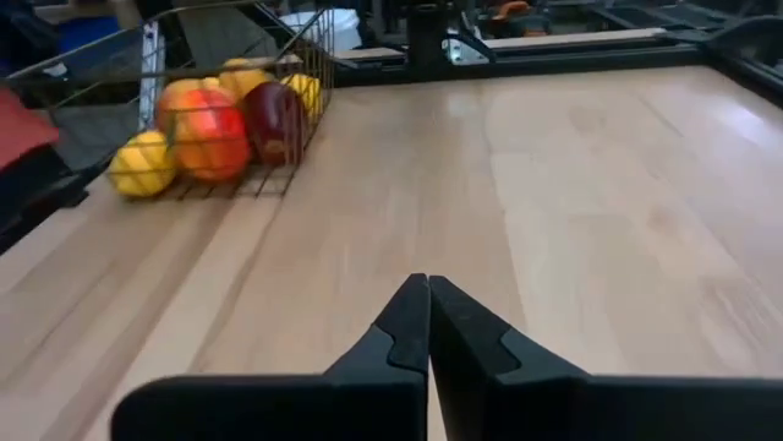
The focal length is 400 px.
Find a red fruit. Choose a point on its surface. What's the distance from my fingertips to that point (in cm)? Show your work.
Where the fingertips would meet: at (434, 290), depth ≈ 10.9 cm
Red fruit: at (275, 110), depth ≈ 38.7 cm
Forward = object depth - fingertip depth = 38.7 - 10.9 = 27.8 cm
Right of the fingertips ≈ -12.8 cm
Down from the fingertips ≈ -12.8 cm
Distance = sqrt(forward^2 + right^2 + down^2) = sqrt(27.8^2 + (-12.8)^2 + (-12.8)^2) = 33.2 cm
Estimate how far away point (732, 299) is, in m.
0.232
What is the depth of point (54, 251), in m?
0.337
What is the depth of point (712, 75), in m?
0.500
